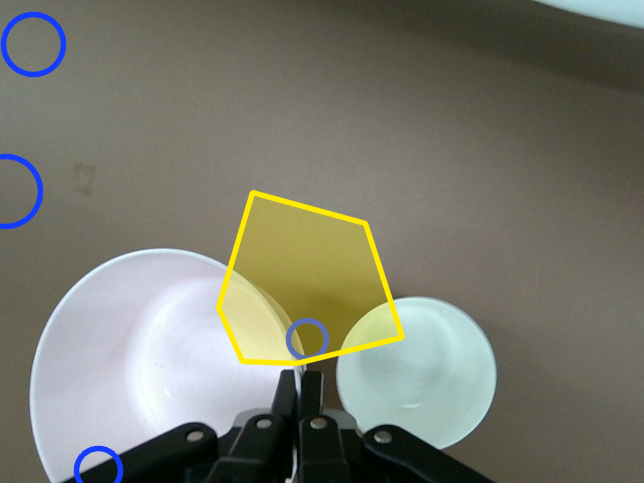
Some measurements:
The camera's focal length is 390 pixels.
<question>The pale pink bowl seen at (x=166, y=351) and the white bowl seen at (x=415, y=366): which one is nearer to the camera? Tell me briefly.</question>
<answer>The pale pink bowl.</answer>
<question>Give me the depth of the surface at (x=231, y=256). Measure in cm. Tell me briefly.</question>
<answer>About 35.2 cm from the camera.</answer>
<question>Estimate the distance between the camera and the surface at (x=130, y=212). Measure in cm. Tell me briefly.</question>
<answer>The surface at (x=130, y=212) sits about 36.1 cm away.</answer>
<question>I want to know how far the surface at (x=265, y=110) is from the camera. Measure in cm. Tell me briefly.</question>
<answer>The surface at (x=265, y=110) sits about 34.8 cm away.</answer>
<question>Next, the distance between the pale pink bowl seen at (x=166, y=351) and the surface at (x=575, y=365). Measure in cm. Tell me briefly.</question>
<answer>Around 32.0 cm, point to point.</answer>
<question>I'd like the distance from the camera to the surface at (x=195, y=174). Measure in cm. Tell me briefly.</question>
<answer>Approximately 35.5 cm.</answer>
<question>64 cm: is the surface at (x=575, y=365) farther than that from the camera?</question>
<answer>No</answer>
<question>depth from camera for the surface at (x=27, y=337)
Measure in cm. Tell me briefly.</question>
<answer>The camera is 37.3 cm from the surface at (x=27, y=337).</answer>
